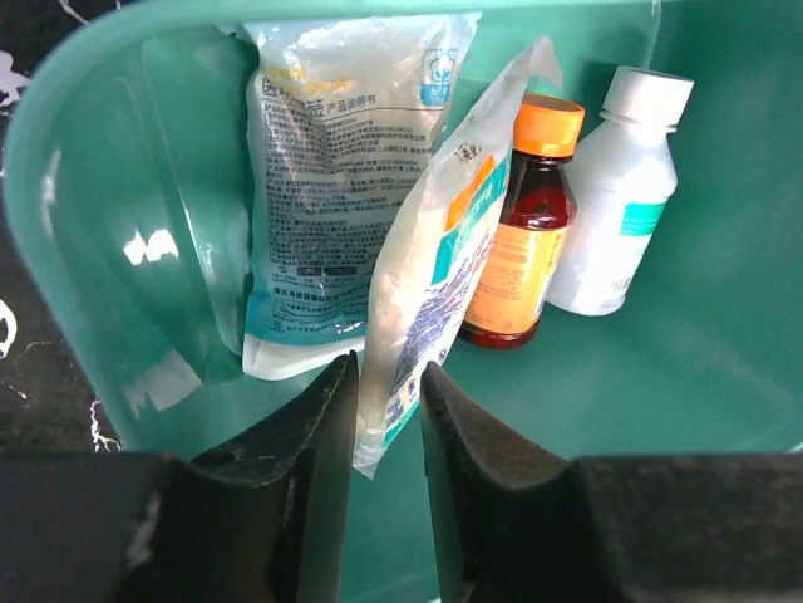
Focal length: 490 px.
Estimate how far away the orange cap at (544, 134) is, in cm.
18.3
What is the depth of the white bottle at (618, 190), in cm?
19.6
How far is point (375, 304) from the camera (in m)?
0.12
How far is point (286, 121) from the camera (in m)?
0.15
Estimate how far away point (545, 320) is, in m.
0.24
